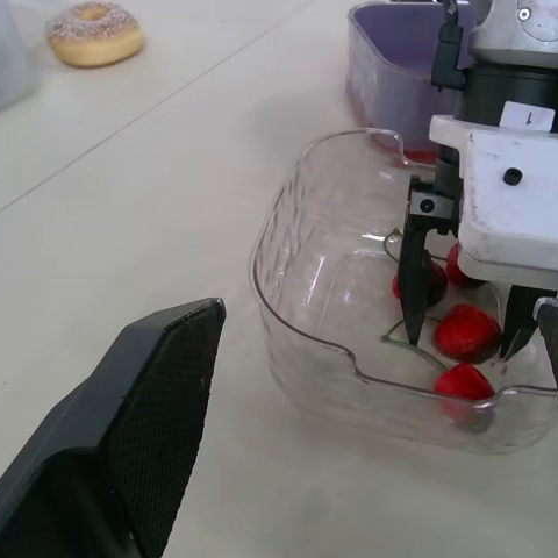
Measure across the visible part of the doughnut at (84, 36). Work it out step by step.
Actual size ≈ 8.4 cm
Opposite edges: (51, 48), (135, 20)
Apparent size = sqrt((135 - 51)^2 + (48 - 20)^2) = 89 px
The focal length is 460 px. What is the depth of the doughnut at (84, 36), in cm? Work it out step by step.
Depth = focal length * actual size / apparent size = 460 * 8.4 / 89 = 43.4 cm
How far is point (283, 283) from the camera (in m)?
0.267
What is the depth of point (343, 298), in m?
0.266
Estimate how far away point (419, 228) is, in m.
0.215
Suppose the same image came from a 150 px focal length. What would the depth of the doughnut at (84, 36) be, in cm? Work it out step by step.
Depth = focal length * actual size / apparent size = 150 * 8.4 / 89 = 14.2 cm
